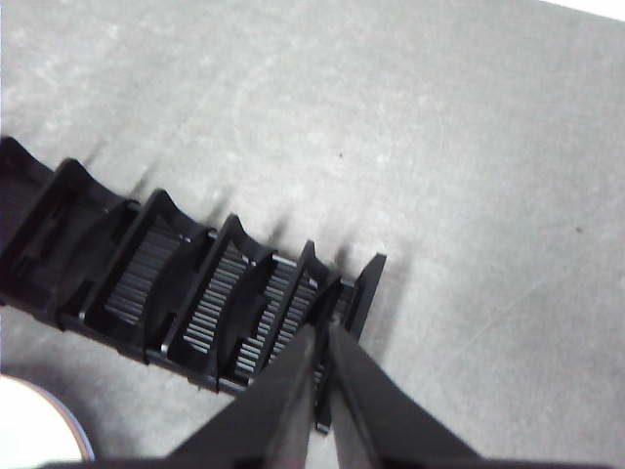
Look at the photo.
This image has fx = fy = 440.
* **depth to the point at (8, 344):** 34.4 cm
* **the point at (290, 133) to the point at (8, 344) dist:** 29.7 cm
* **the point at (423, 103) depth:** 45.3 cm
* **the point at (390, 64) vs the point at (82, 431) nearer:** the point at (82, 431)
* **extra camera distance the point at (290, 133) compared to the point at (62, 264):** 10.5 cm
* **the point at (391, 323) depth estimate:** 35.7 cm
* **3D dist the point at (390, 64) to the point at (62, 264):** 36.6 cm
